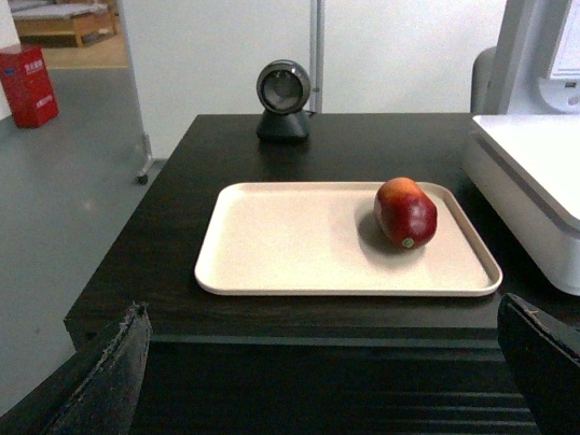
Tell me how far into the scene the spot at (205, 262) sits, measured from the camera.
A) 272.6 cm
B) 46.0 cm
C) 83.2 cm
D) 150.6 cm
B)
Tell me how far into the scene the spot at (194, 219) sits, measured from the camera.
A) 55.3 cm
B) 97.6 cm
A)
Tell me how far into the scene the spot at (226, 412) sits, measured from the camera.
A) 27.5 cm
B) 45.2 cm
B)
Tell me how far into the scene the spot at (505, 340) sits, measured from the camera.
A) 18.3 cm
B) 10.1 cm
B)
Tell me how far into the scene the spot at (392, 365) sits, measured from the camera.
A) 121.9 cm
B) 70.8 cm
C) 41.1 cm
C)
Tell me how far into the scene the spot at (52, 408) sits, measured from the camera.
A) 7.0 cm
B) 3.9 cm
A)
